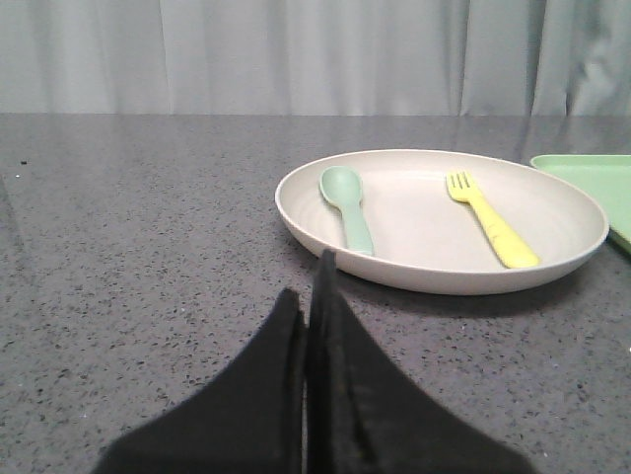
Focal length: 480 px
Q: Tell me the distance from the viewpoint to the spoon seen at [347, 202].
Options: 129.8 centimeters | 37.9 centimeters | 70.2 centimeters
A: 37.9 centimeters
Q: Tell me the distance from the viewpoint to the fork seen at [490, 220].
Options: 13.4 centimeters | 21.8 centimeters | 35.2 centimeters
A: 35.2 centimeters
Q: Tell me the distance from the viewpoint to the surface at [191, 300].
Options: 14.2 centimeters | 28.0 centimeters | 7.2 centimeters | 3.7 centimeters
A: 28.0 centimeters
